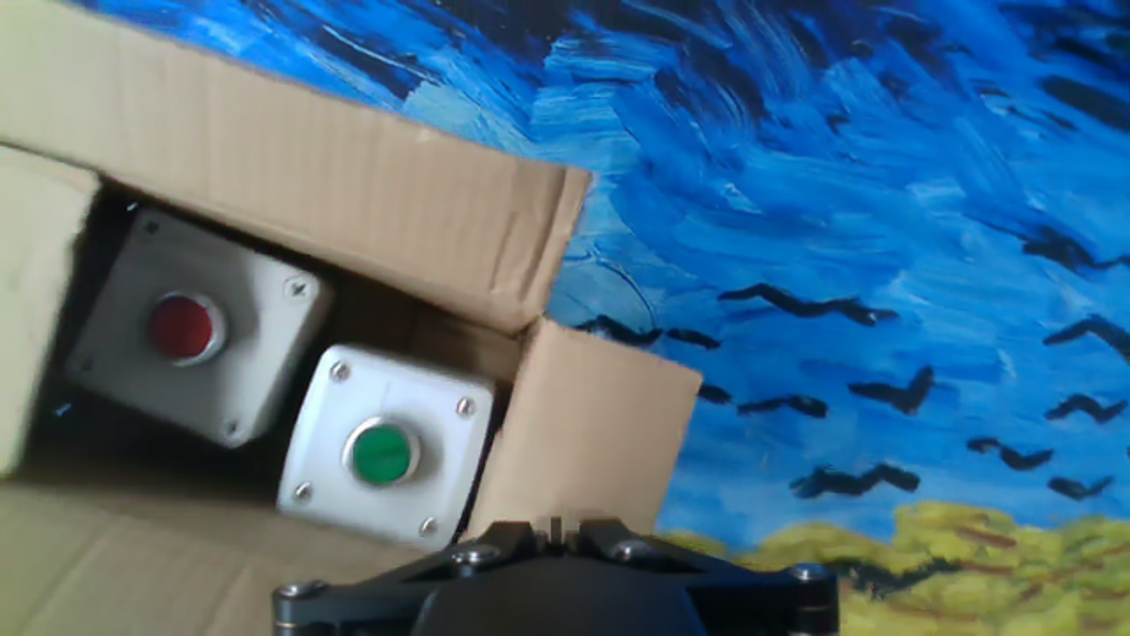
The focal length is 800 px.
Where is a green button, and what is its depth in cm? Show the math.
Location: (382, 449)
Endpoints: (352, 455), (412, 455)
Size in pixels = 412 - 352 = 60 px
Physical size: about 2.4 cm
Depth = focal length * physical size / size in pixels = 800 * 2.4 / 60 = 32.0 cm
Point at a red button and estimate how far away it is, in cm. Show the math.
Location: (182, 327)
Endpoints: (152, 313), (214, 344)
Size in pixels = sqrt((214 - 152)^2 + (344 - 313)^2) = 69 px
Physical size: about 2.8 cm
Depth = focal length * physical size / size in pixels = 800 * 2.8 / 69 = 32.5 cm
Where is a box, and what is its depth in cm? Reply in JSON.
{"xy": [150, 548], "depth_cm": 26.0}
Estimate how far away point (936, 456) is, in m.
0.428
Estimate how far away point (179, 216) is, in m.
0.314
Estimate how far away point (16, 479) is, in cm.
26.5
